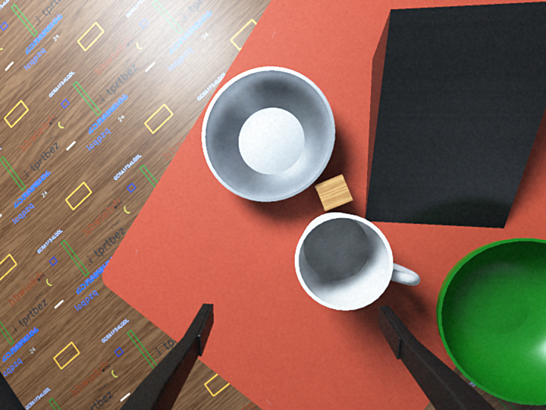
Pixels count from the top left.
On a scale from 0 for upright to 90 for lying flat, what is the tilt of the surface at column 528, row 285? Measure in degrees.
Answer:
83
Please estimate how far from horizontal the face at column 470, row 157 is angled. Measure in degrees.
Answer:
25
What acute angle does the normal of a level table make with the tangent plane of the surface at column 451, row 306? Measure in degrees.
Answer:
56
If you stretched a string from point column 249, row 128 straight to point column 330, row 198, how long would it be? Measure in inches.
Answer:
5.3
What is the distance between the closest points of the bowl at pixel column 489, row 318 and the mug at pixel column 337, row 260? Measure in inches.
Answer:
1.1
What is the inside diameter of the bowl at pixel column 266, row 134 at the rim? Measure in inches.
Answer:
5.6
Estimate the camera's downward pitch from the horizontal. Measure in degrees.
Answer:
81
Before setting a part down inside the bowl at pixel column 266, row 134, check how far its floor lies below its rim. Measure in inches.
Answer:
1.3
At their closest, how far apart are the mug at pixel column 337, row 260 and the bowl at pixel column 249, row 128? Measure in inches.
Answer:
1.3
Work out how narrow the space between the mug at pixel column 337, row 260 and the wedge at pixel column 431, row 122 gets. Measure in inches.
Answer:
0.2
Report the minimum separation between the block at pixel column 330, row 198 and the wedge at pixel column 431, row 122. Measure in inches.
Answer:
0.7
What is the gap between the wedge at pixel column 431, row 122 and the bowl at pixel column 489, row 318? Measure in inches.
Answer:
1.1
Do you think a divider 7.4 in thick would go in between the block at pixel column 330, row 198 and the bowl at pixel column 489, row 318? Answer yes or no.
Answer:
No.
